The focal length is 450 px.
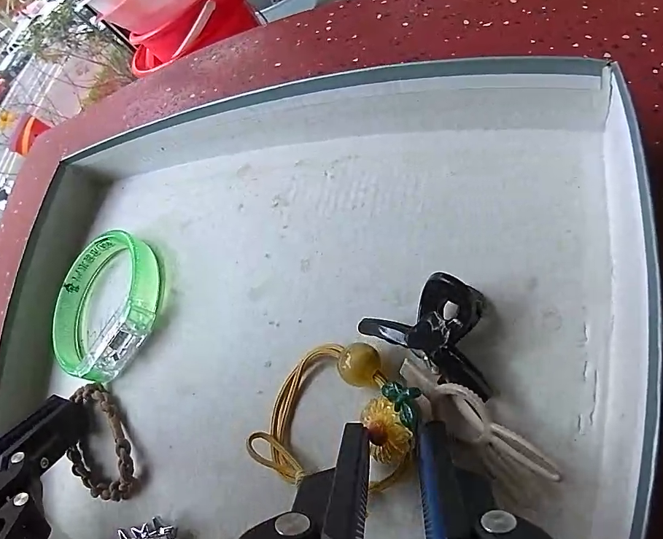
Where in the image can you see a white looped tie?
[505, 448]

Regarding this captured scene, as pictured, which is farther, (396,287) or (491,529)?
(396,287)

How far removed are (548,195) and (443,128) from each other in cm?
4.8

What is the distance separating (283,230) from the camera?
0.176m

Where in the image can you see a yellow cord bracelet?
(293, 397)

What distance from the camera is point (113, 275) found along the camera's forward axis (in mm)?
219

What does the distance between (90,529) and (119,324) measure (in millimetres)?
105

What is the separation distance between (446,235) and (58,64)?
3.545 m

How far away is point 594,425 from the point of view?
10.5cm

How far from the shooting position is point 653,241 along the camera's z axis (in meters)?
0.086

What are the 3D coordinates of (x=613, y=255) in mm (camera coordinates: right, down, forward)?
(87, -7, 119)

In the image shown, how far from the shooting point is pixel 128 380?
186mm

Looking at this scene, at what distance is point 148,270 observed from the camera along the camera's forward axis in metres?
0.192

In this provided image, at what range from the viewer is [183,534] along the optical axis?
5.78 inches

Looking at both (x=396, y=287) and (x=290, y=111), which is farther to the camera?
(x=290, y=111)

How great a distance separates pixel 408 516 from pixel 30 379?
227 millimetres

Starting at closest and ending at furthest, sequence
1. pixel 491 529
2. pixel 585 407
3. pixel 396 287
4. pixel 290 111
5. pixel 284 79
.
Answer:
pixel 491 529
pixel 585 407
pixel 396 287
pixel 290 111
pixel 284 79

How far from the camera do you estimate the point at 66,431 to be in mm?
171

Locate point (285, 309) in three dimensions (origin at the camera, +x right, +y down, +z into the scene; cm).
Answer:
(-1.7, 1.4, 16.2)
